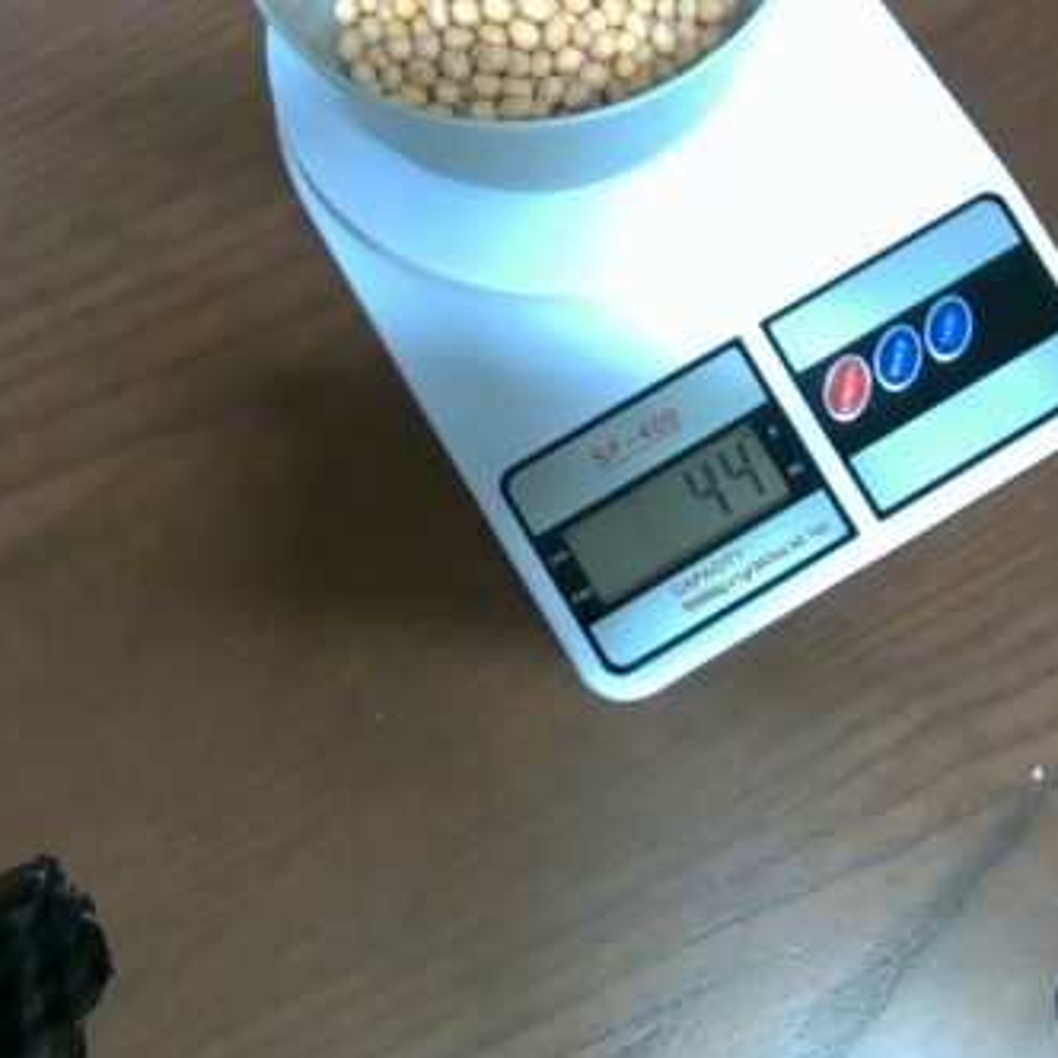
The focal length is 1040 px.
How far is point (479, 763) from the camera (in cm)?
25.4
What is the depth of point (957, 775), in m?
0.248
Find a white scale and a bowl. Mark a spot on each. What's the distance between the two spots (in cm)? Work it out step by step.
White scale: at (747, 348), depth ≈ 24.6 cm
Bowl: at (575, 148), depth ≈ 20.5 cm
Offset across the image ≈ 5.1 cm
Depth offset = 24.6 - 20.5 = 4.1 cm
Distance = sqrt(offset across the image^2 + depth offset^2) = sqrt(5.1^2 + 4.1^2) = 6.5 cm
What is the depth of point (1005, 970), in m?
0.240
